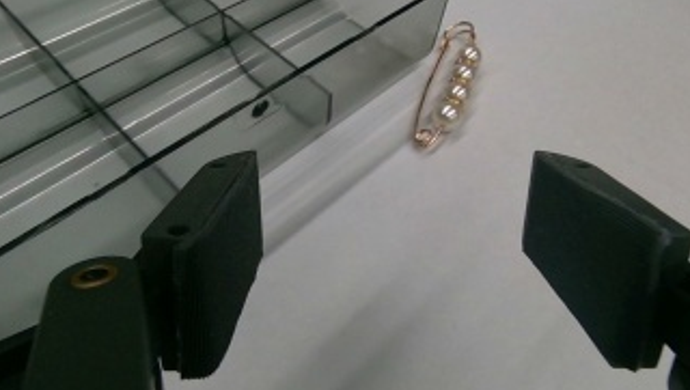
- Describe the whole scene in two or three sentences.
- A clear, grey-tinted box with dividers sits on a plain white surface at the upper left. Beside it lies a gold-coloured pin decorated with a row of pearl-like beads. Two dark gripper fingers reach in from the lower left and the right.
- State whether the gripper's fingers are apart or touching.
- The gripper's fingers are apart.
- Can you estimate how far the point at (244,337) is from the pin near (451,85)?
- 12.2 centimeters
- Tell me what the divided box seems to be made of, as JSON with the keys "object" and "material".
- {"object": "divided box", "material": "clear plastic"}
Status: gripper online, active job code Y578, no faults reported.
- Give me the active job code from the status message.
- The active job code is Y578.
